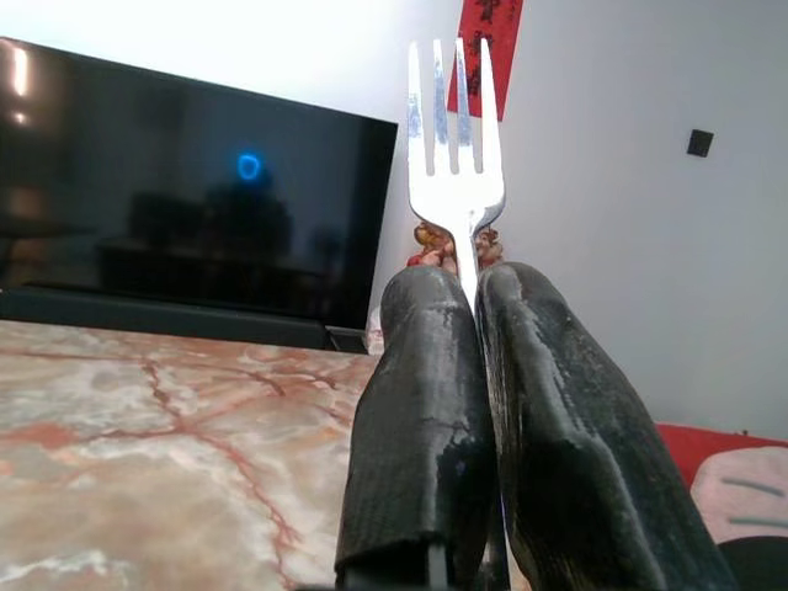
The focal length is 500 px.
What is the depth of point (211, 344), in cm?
82.8
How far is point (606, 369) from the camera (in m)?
0.066
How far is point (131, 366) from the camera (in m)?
0.677
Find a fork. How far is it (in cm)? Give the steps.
Position in the image: (461, 202)
Edges: (409, 177), (501, 175)
Span in the image = sqrt((501 - 409)^2 + (177 - 175)^2) = 92 px
Physical span: about 2.3 cm
Distance = focal length * physical span / span in the image = 500 * 2.3 / 92 = 12.5 cm
